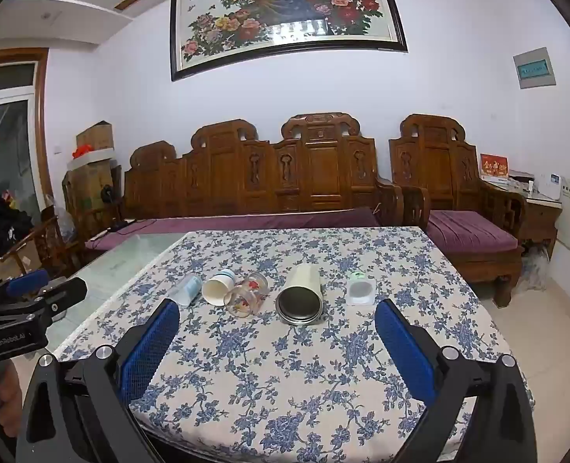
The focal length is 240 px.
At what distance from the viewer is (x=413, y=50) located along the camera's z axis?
3.816 ft

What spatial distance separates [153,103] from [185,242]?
1.53 m

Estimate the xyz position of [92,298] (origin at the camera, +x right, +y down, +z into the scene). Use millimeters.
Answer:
(-606, 212, 556)

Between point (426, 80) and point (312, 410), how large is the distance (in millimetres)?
1896

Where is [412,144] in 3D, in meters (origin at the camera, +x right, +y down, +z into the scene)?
(0.863, -0.582, 1.378)

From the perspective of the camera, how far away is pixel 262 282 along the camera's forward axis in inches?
21.21

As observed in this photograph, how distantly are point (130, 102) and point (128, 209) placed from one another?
1.03 m

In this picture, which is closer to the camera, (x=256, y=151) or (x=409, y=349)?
(x=409, y=349)

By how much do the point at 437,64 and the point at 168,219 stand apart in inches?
93.09

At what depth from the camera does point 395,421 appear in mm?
229

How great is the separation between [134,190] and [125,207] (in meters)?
0.21

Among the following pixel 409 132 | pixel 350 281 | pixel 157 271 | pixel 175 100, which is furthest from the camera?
pixel 175 100

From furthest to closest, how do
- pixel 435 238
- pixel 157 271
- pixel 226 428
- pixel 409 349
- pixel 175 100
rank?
pixel 175 100
pixel 435 238
pixel 157 271
pixel 226 428
pixel 409 349

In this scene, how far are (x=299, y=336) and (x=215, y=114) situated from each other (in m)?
1.68

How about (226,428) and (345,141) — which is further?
(345,141)

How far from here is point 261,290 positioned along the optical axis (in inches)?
20.75

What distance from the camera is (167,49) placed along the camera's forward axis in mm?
1433

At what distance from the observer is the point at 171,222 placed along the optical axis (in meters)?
1.62

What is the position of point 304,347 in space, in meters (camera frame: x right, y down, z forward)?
(0.036, 0.209, 0.398)

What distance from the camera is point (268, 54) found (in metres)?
1.38

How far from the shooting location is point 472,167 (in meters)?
1.28

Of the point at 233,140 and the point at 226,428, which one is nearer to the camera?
the point at 226,428

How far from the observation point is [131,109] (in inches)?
66.10
